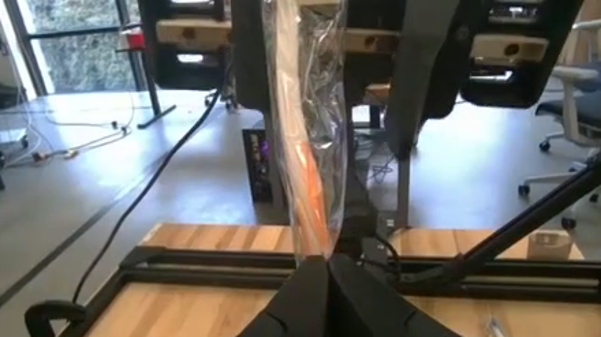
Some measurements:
Q1. Let me know the depth of the surface at (x=594, y=296).
A1. 1.9 ft

Q2. Measure the straight-line distance from the surface at (x=180, y=322) to the surface at (x=44, y=146).
A2. 13.1 ft

Q3. What's the depth of the surface at (x=180, y=322) in this frame?
A3. 2.0 ft

Q4. Is the gap between the camera and the surface at (x=407, y=326) smaller than 0.5 ft?
A4. yes

Q5. Please give distance of the surface at (x=594, y=296) from the surface at (x=407, y=326).
A5. 2.2 ft

Q6. So how far away from us is the surface at (x=64, y=238) in this picture?
A6. 8.4 ft

